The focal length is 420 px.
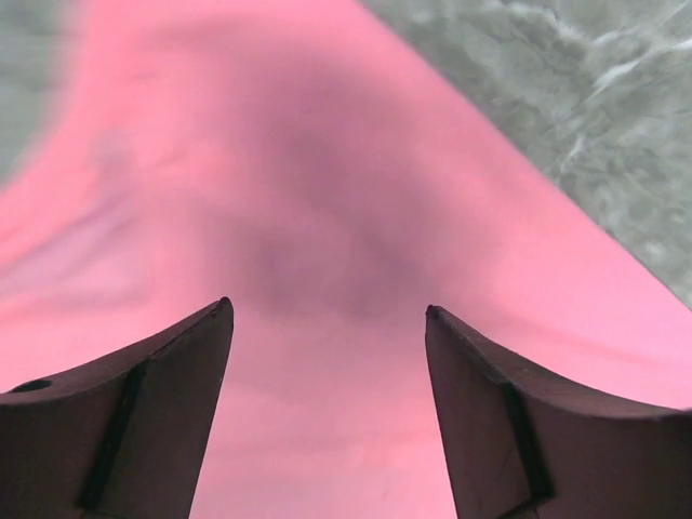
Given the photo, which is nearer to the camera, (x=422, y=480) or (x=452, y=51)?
(x=452, y=51)

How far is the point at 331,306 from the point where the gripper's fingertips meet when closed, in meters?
0.05

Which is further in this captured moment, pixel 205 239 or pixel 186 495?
pixel 205 239

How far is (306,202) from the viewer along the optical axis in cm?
18.1

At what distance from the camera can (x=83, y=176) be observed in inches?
6.36

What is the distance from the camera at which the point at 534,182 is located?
7.71 inches

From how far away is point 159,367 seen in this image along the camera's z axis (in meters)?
0.09

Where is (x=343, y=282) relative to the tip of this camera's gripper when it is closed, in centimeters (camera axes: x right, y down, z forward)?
(0.5, -0.8, 5.0)

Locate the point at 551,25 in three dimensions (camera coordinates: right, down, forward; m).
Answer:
(0.084, -0.096, 0.169)

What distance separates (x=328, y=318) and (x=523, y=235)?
0.340ft

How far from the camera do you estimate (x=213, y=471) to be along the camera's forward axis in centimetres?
22.8

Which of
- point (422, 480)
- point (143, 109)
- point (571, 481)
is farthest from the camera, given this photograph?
point (422, 480)

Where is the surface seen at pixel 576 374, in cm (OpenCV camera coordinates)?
(13.6, 6.6, 24.5)

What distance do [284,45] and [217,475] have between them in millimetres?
215

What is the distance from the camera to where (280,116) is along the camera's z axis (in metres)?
0.17

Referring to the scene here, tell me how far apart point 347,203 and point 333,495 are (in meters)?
0.18

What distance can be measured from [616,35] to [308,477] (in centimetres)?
26.6

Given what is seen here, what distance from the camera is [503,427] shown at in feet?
0.25

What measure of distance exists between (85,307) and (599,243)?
0.25 m

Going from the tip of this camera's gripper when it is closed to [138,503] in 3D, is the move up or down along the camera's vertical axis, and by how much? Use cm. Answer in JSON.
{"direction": "down", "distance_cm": 3.2}

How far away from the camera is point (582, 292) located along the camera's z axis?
0.745 ft

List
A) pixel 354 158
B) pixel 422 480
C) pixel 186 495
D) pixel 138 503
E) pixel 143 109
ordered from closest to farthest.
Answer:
pixel 138 503 → pixel 186 495 → pixel 143 109 → pixel 354 158 → pixel 422 480

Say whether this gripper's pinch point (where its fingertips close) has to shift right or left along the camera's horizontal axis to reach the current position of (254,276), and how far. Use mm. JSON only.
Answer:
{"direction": "left", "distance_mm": 34}

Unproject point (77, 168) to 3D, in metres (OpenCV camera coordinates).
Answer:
(-0.102, -0.036, 0.160)

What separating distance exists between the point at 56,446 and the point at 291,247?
0.436 ft

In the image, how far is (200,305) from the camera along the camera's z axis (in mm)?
189

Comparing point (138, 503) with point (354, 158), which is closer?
point (138, 503)
